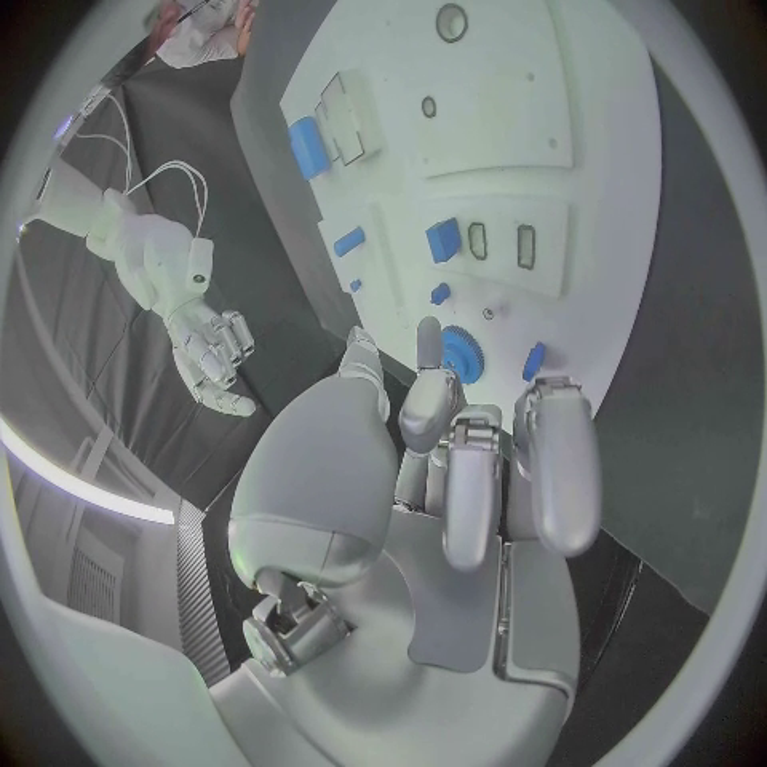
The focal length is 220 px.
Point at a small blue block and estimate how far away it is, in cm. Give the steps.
Pixel: (443, 238)
Endpoints: (439, 224), (450, 257)
Span in the image = √((450 - 439)² + (257 - 224)²) = 35 px
Real span ≈ 2.1 cm
Depth = focal length × real span / span in the image = 220 × 2.1 / 35 = 13.2 cm
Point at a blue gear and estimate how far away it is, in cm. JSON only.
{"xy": [462, 355], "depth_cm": 21.9}
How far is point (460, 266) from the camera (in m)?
0.166
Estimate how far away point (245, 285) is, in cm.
86.5
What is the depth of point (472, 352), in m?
0.210
